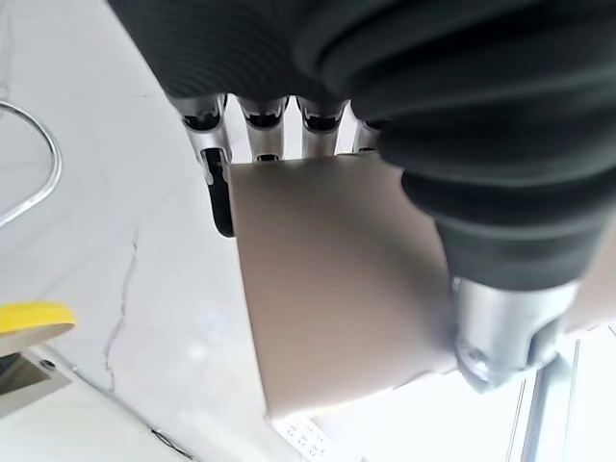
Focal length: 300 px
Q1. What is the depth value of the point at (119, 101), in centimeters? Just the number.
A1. 81.2

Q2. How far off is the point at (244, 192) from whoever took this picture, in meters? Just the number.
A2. 0.098

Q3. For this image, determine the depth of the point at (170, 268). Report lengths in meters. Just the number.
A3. 0.761

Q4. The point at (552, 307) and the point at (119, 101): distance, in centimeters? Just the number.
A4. 101.8

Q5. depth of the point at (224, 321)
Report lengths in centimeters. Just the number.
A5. 78.5

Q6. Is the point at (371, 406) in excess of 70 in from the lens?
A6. Nope

